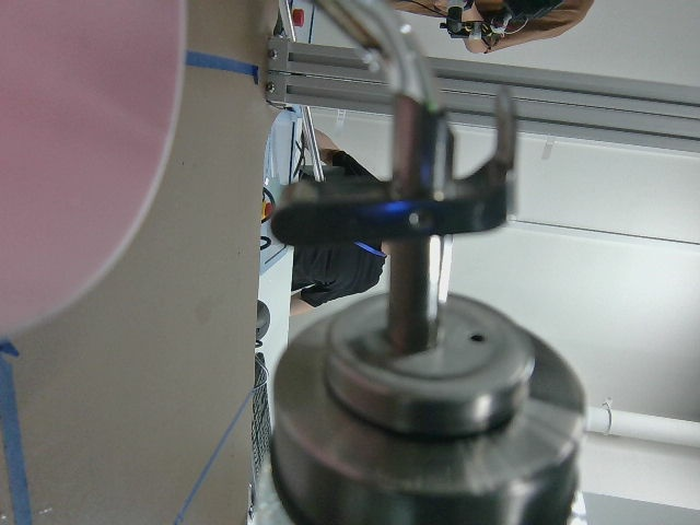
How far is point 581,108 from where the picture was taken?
50.0 centimeters
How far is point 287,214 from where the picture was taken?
13.4 centimeters
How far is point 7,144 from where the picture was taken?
8.6 centimeters
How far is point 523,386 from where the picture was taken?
13.1 centimeters
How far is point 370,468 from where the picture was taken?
11.9 centimeters
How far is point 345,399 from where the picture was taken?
13.5 centimeters
